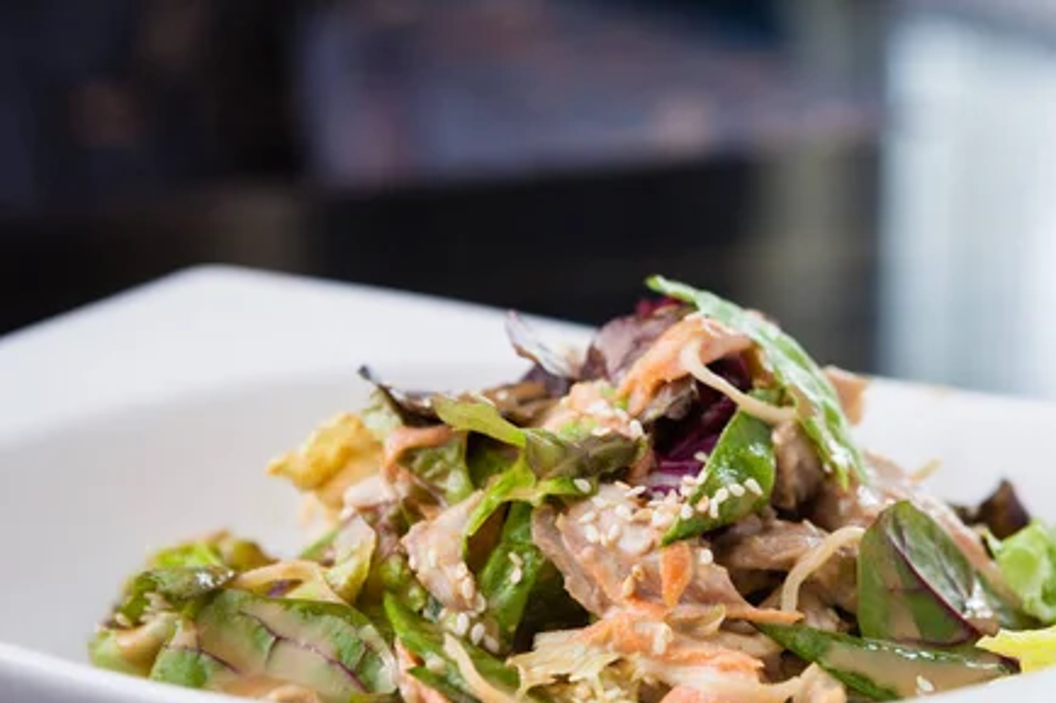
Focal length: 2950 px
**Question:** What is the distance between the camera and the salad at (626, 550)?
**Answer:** It's 47.9 centimetres away.

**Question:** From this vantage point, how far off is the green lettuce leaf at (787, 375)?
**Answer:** About 50.1 centimetres from the camera.

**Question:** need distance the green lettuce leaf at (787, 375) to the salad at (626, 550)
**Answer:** 4.5 centimetres

